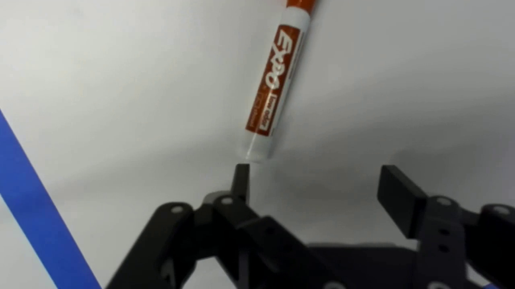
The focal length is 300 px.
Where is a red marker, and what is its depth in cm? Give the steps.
Position in the image: (277, 76)
Opposite edges: (261, 74), (291, 83)
Span in pixels = sqrt((291 - 261)^2 + (83 - 74)^2) = 31 px
Real span ≈ 1.8 cm
Distance = focal length * real span / span in pixels = 300 * 1.8 / 31 = 17.4 cm
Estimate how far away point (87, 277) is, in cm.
19.2
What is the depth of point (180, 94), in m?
0.178
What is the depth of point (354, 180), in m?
0.207
